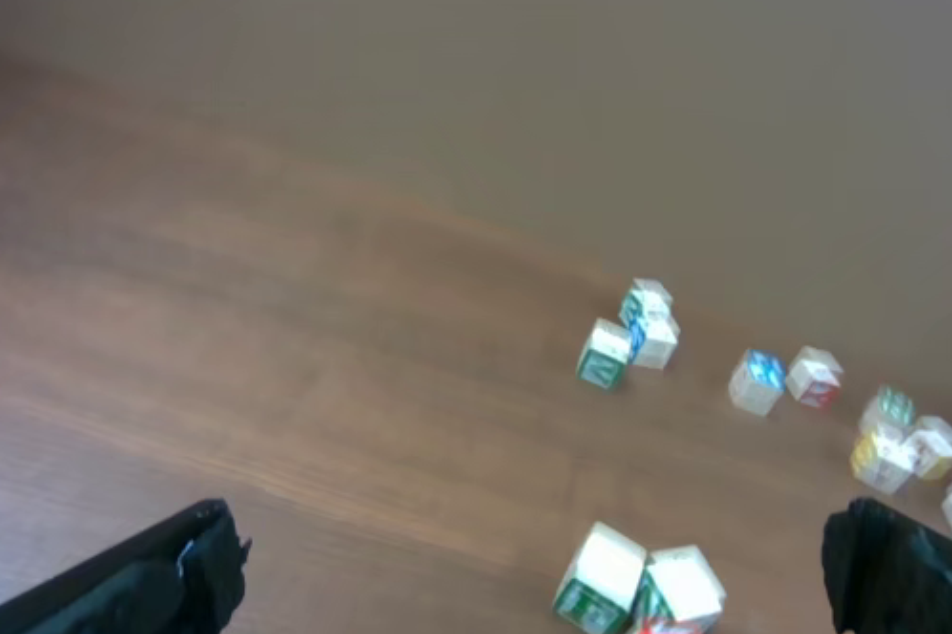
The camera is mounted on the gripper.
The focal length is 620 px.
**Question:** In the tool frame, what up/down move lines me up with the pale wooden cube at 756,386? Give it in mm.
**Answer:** Go 198 millimetres down.

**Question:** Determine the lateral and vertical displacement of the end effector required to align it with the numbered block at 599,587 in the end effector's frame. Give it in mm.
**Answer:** Move 26 millimetres right and 157 millimetres down.

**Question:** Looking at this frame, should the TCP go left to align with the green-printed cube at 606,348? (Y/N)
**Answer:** N

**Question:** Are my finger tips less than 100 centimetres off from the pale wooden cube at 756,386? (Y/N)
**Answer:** Y

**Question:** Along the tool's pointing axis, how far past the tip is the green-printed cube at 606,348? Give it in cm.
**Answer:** 31.8 centimetres.

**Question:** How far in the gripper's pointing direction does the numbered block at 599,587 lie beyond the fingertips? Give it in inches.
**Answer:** Roughly 4.8 inches.

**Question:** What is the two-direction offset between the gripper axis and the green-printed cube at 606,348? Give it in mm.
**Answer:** It's 46 millimetres right and 147 millimetres down.

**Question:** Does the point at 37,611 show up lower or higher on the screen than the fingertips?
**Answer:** In the frame, the point at 37,611 appears lower than the fingertips.

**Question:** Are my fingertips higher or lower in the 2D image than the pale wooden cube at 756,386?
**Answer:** The fingertips are lower in the 2D image.

